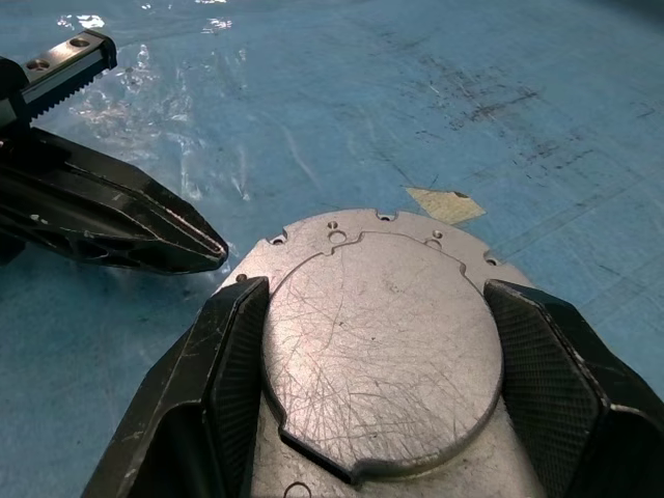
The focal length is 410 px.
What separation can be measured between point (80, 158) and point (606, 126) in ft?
0.869

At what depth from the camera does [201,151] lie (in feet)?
0.670

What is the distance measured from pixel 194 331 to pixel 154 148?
0.514 feet

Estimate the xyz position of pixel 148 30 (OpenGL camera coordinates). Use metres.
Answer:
(-0.129, 0.158, -0.291)

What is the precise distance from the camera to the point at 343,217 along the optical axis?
125mm

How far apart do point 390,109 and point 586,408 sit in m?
0.204

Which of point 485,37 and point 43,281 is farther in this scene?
point 485,37

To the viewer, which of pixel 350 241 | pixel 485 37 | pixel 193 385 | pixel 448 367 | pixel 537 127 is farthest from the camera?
pixel 485 37

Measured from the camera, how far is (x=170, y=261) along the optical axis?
12.3cm

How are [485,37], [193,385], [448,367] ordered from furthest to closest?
[485,37]
[448,367]
[193,385]

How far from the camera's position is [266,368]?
8.7 centimetres

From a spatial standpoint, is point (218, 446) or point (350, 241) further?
point (350, 241)

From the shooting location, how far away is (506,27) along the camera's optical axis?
1.044ft

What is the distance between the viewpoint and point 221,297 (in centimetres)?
8.8

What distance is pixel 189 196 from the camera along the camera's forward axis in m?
0.185

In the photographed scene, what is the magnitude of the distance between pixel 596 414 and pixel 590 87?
272mm

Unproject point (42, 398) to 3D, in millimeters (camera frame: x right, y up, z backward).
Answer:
(-91, -47, -129)

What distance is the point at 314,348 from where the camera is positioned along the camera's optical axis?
9.0 centimetres

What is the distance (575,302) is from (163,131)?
20.8 cm

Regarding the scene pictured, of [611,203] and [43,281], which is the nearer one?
[43,281]

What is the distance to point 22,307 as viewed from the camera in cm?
14.7

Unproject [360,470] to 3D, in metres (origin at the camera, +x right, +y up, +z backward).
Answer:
(0.006, -0.040, -0.074)

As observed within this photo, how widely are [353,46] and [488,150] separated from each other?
5.29 inches
